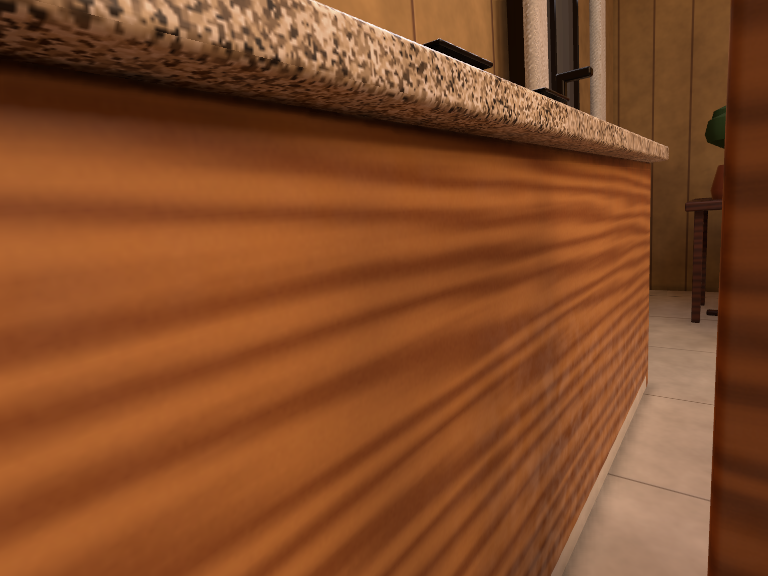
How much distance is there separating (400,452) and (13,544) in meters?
0.310

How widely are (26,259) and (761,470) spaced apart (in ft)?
1.372

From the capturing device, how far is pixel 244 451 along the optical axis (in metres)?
0.305

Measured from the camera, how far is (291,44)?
26.1 cm

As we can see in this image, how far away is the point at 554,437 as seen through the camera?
2.780 ft

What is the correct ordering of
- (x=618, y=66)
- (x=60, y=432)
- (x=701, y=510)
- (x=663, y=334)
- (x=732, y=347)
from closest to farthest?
(x=60, y=432), (x=732, y=347), (x=701, y=510), (x=663, y=334), (x=618, y=66)

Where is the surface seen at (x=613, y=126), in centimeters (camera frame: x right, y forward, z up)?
(47.0, 92.1, 33.1)

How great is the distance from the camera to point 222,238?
0.938 ft

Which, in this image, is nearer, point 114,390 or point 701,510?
point 114,390

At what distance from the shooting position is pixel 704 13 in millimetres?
2912

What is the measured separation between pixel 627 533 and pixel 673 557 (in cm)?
9.6

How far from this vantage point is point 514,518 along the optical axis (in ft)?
2.300

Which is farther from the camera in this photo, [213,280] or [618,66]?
[618,66]

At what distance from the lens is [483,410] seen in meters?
0.598

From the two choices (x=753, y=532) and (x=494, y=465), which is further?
(x=494, y=465)

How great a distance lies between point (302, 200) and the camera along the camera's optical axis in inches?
13.27

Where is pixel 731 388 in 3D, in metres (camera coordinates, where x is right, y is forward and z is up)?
(0.212, 0.274, -0.061)

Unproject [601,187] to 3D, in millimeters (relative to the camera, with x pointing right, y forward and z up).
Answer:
(515, 1064, 238)

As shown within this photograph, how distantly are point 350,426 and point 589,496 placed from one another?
0.950m

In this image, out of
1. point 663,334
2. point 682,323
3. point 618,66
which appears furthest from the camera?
point 618,66

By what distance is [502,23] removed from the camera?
176.6 centimetres

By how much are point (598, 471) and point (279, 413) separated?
3.605ft

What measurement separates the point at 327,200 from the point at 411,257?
12.6 cm
